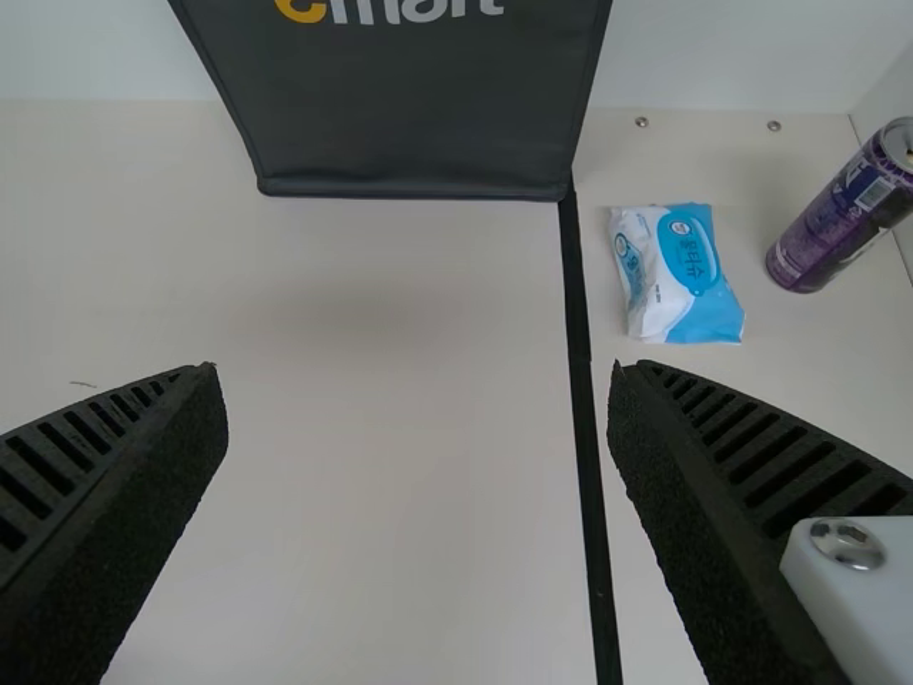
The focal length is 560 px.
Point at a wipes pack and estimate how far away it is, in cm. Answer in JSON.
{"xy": [682, 300], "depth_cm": 43.7}
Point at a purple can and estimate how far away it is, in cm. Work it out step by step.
Position in the image: (866, 199)
Edges: (829, 185), (882, 235)
Size in pixels = sqrt((882 - 829)**2 + (235 - 185)**2) = 73 px
Actual size ~ 5.3 cm
Depth = focal length * actual size / size in pixels = 560 * 5.3 / 73 = 40.7 cm
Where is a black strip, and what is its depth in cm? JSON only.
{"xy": [572, 257], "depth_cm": 51.5}
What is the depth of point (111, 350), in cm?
47.0
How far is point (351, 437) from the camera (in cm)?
44.2
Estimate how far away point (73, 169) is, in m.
0.552
